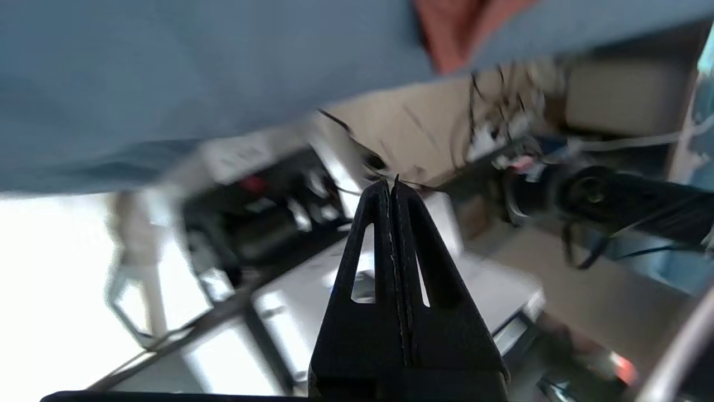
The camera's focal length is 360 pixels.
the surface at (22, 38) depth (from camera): 20.6 cm
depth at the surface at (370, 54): 36.3 cm
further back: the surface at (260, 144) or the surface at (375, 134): the surface at (375, 134)
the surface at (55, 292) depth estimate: 60.9 cm
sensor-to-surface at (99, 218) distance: 58.7 cm
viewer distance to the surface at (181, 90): 28.6 cm
